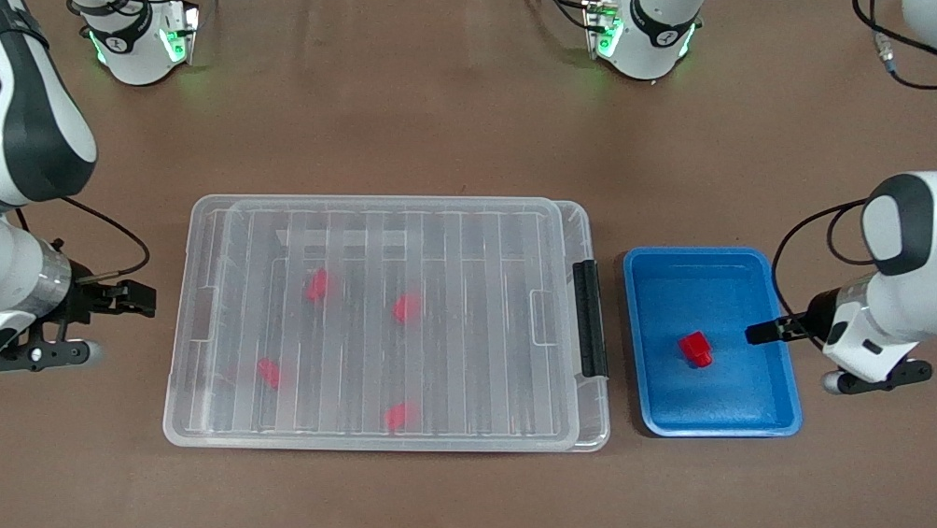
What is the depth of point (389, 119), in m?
1.254
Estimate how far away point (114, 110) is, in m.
1.283
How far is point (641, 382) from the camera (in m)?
1.041
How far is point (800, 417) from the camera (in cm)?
100.9
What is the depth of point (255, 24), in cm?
135.5
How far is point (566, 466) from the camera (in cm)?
101.9
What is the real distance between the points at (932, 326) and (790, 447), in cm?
46.3
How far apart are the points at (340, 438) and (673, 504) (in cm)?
56.3
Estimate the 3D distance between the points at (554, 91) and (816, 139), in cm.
52.4
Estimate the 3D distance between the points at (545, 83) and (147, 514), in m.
1.103
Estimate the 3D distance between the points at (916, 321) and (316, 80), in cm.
105.2
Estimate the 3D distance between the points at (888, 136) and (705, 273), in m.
0.509
